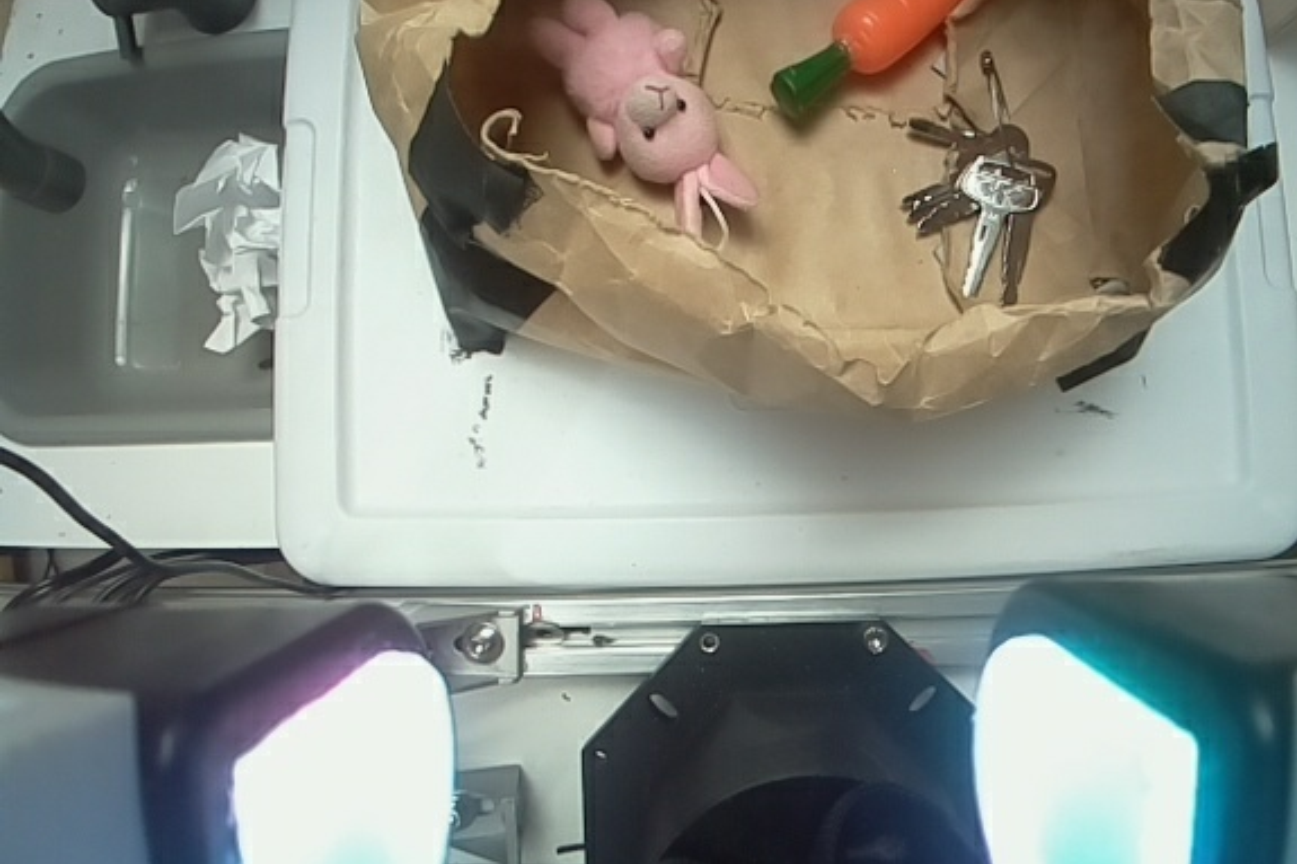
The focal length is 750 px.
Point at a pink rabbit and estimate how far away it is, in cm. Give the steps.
Pixel: (619, 62)
Edge pixels: (592, 141), (692, 83)
Span in pixels = √((692 − 592)² + (141 − 83)²) = 116 px
True span ≈ 4.3 cm
Depth = focal length × true span ÷ span in pixels = 750 × 4.3 ÷ 116 = 27.8 cm
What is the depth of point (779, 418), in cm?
28.8
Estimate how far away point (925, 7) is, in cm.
27.6
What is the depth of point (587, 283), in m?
0.187
